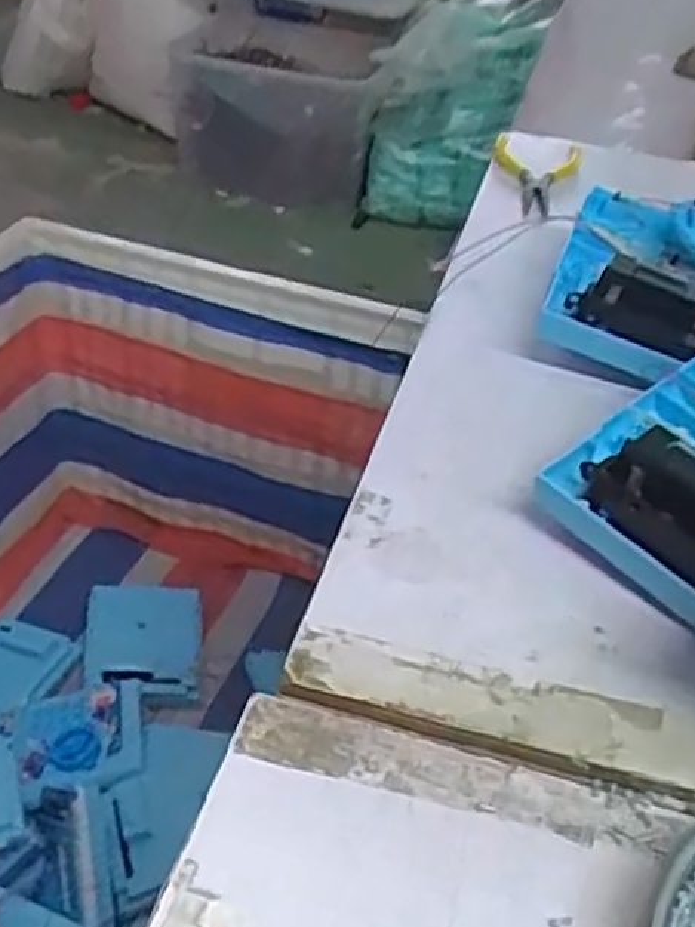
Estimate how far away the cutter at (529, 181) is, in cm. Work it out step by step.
Edge pixels: (491, 156), (582, 156)
Physical size across the view ~ 6.7 cm
Size in pixels = 582 - 491 = 91 px
Focal length ~ 1020 px
Depth = focal length * physical size / size in pixels = 1020 * 6.7 / 91 = 75.1 cm
